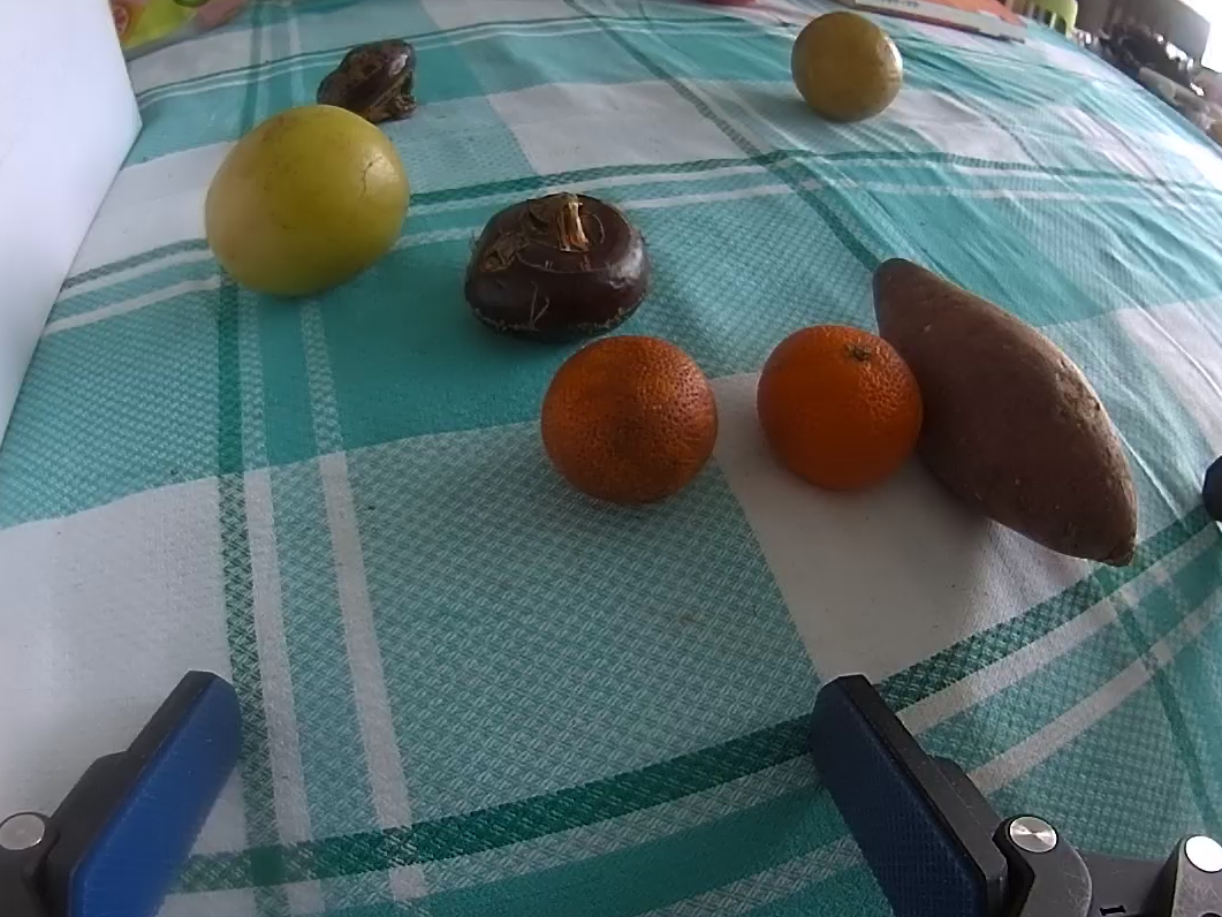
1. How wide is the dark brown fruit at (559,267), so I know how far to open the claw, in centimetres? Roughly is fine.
4 cm
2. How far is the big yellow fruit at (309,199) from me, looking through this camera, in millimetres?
152 mm
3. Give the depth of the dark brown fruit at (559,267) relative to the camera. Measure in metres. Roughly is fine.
0.15 m
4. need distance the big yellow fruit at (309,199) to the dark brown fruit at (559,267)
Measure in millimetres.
61 mm
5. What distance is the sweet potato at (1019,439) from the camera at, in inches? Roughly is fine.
5 in
